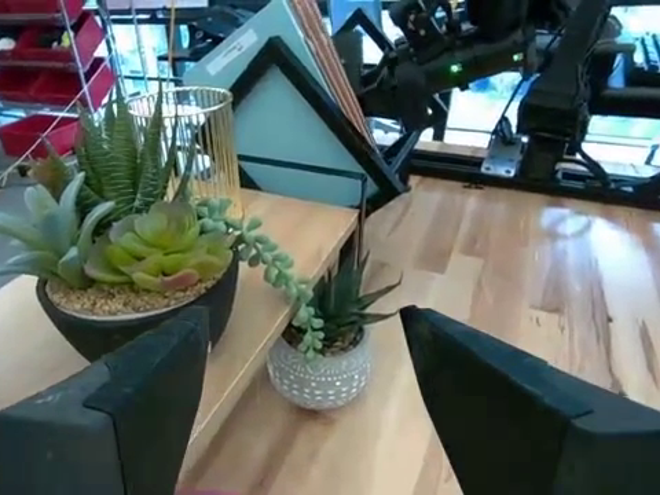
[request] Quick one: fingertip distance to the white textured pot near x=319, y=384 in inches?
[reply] 11.0 inches
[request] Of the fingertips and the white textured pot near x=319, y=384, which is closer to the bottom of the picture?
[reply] the white textured pot near x=319, y=384
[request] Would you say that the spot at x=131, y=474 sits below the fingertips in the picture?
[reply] yes
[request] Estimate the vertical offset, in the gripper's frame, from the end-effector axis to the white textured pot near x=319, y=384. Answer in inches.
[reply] down by 6.9 inches
